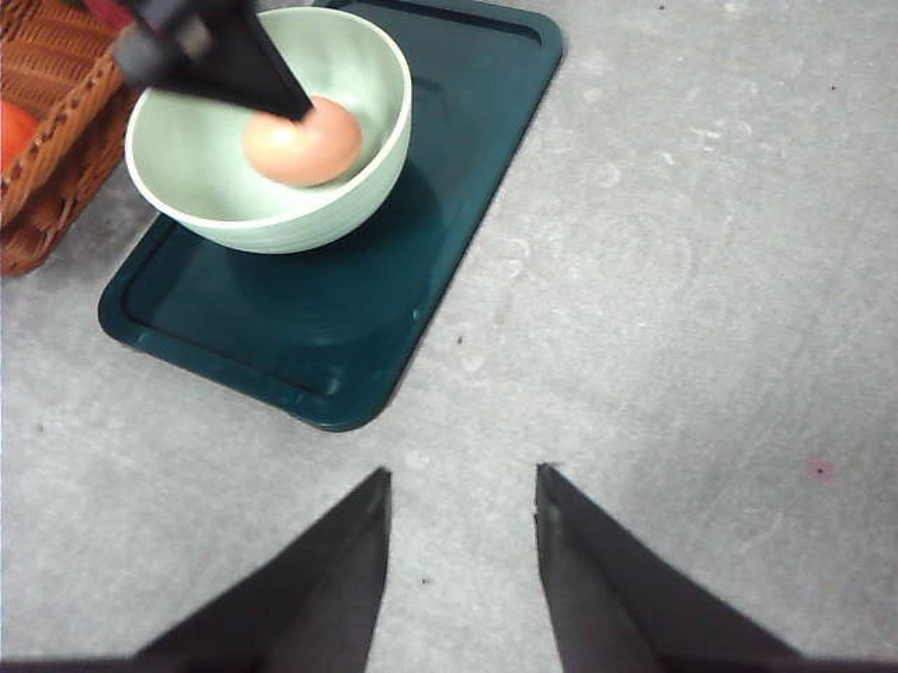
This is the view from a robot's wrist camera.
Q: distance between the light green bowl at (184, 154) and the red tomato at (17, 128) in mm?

84 mm.

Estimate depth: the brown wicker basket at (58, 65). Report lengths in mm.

412 mm.

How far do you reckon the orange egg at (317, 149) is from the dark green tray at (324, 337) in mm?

93 mm.

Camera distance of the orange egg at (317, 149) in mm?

312 mm.

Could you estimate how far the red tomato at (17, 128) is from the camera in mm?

316 mm.

